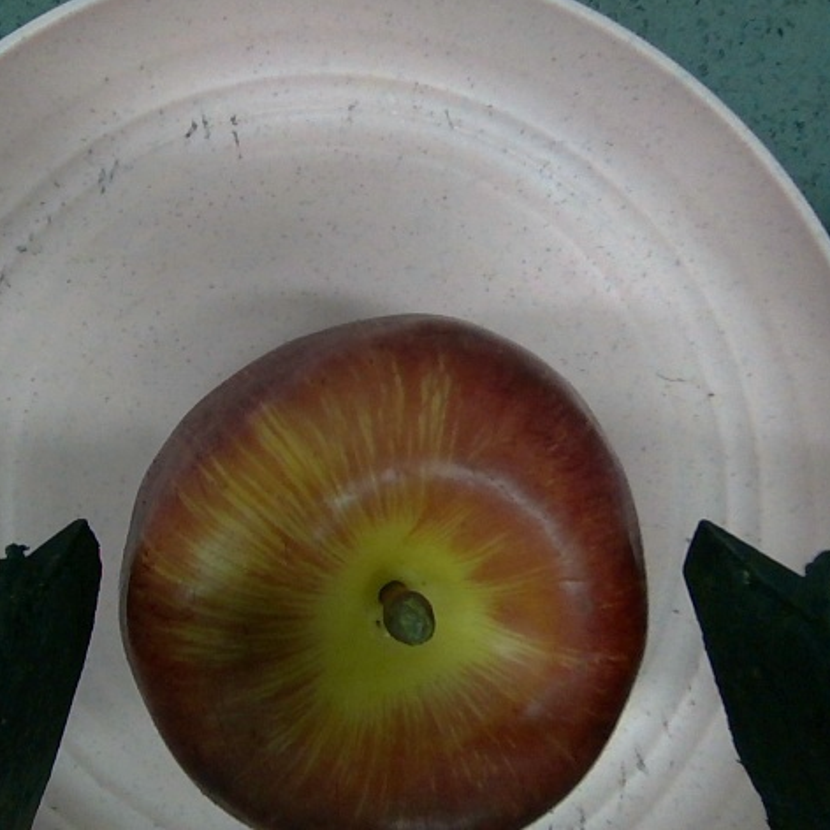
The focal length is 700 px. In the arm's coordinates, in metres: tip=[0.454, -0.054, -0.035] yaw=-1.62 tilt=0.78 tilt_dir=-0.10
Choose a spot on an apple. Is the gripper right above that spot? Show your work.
Apple: pixel (384, 584)
Where the gripper would land: (389, 546)
Error right in the picture ~ -0.004 m
Error up in the picture ~ -0.006 m
Picture right, in the arm's axes = (cos(yaw), sin(yaw)) = (cos(-1.62), sin(-1.62)) = (-0.049, -0.999)
Picture up, in the arm's axes = (-sin(yaw), cos(yaw)) = (0.999, -0.049)
Move = error right * picture right + error up * picture up = -0.004 * (-0.049, -0.999) + (-0.006) * (0.999, -0.049) = (-0.006, 0.004) m
New position = tip + move = (0.454, -0.054) + (-0.006, 0.004) = (0.448, -0.050) m
Distance to move = sqrt((-0.006)**2 + 0.004**2) = 0.007 m
Lined up (within 0.02 m)? 0.007 < 0.02, so yes
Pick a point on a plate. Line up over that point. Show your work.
Plate: pixel (285, 180)
Where the gripper would land: (389, 546)
Error right in the picture ~ -0.017 m
Error up in the picture ~ 0.083 m
Picture right, in the arm's axes = (cos(yaw), sin(yaw)) = (cos(-1.62), sin(-1.62)) = (-0.049, -0.999)
Picture up, in the arm's axes = (-sin(yaw), cos(yaw)) = (0.999, -0.049)
Move = error right * picture right + error up * picture up = -0.017 * (-0.049, -0.999) + 0.083 * (0.999, -0.049) = (0.084, 0.013) m
New position = tip + move = (0.454, -0.054) + (0.084, 0.013) = (0.538, -0.041) m
Distance to move = sqrt(0.084**2 + 0.013**2) = 0.085 m
Lined up to begin with (within 0.02 m)? 0.085 >= 0.02, so no
